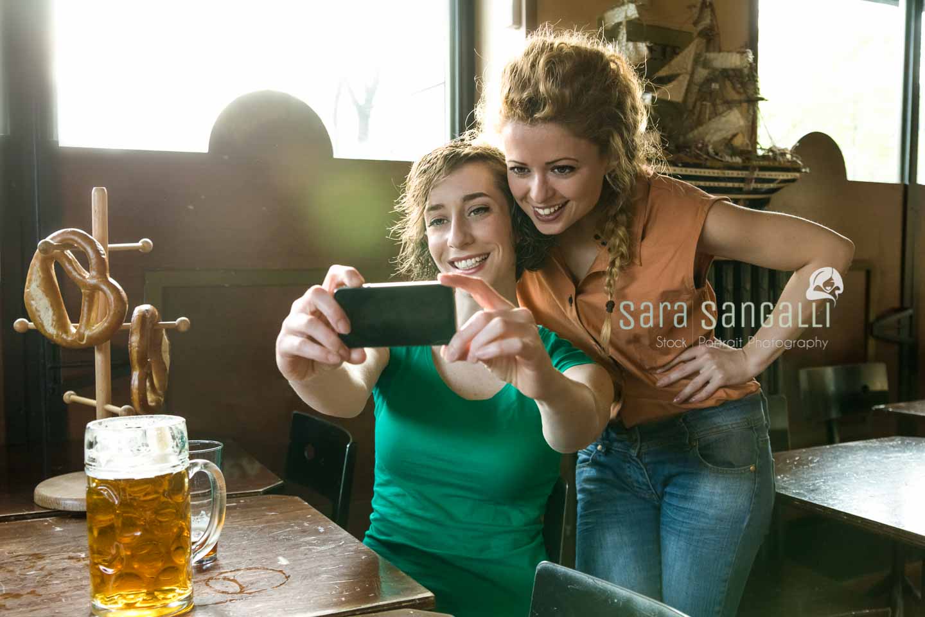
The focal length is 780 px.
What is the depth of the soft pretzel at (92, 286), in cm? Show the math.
Opposite edges: (74, 228), (74, 348)
Real size ~ 20.7 cm
Size in the image = 348 - 228 = 120 px
Depth = focal length * real size / size in the image = 780 * 20.7 / 120 = 134.6 cm
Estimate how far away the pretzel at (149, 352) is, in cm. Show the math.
Opposite edges: (149, 304), (149, 413)
Real size ~ 19.1 cm
Size in the image = 413 - 304 = 109 px
Depth = focal length * real size / size in the image = 780 * 19.1 / 109 = 136.7 cm
